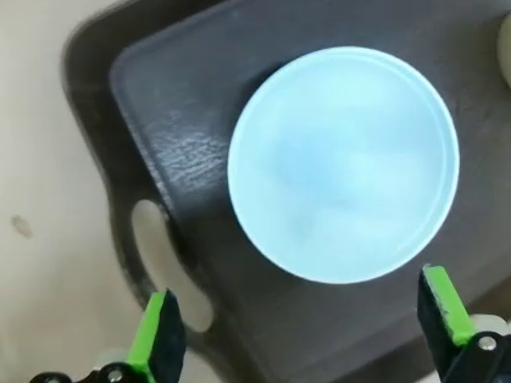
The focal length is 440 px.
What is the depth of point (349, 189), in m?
0.218
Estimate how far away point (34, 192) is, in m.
0.229
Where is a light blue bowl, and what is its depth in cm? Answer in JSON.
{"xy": [343, 156], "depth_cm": 21.7}
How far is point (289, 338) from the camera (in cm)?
26.1
